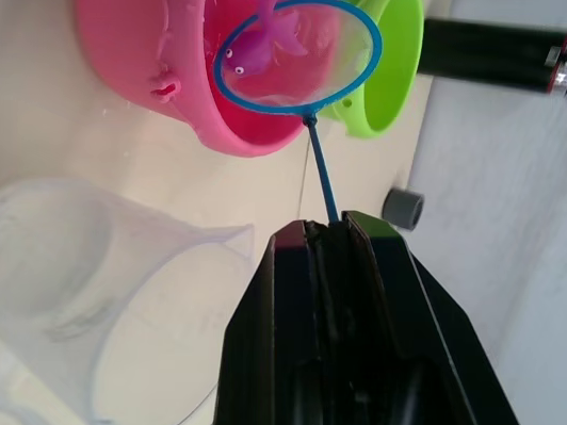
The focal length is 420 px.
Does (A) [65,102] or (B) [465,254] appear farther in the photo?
(B) [465,254]

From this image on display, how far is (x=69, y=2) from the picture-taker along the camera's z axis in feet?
0.578

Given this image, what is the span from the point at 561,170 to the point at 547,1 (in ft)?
0.804

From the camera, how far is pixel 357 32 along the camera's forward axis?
0.177 m

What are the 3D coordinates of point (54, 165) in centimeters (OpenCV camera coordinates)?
(-10.7, -2.2, 19.6)

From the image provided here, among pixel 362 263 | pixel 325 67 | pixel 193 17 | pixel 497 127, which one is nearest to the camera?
pixel 362 263

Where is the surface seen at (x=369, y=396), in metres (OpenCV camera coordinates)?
(0.013, 0.028, 0.063)

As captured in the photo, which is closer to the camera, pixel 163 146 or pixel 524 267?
pixel 163 146

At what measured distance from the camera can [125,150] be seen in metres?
0.226

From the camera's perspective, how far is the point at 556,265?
2.208 feet

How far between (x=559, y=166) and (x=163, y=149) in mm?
623

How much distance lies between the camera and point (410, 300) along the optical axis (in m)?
0.061

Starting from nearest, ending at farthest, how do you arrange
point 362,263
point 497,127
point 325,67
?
1. point 362,263
2. point 325,67
3. point 497,127

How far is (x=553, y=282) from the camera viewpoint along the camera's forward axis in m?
0.683

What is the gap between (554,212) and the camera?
649mm

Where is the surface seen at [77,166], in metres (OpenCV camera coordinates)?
(-0.101, -0.022, 0.205)

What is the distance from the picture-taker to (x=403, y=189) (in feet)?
2.369

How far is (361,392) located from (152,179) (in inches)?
8.34

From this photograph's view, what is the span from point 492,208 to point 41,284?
682mm

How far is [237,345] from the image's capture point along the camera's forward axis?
0.206 feet

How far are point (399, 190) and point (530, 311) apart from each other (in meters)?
0.328

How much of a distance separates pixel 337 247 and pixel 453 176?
0.685 m
